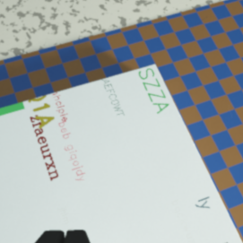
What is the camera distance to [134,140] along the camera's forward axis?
10.14 inches

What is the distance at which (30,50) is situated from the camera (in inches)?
12.26

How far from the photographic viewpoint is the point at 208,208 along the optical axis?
0.240 meters

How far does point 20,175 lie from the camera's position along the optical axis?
24.4 centimetres
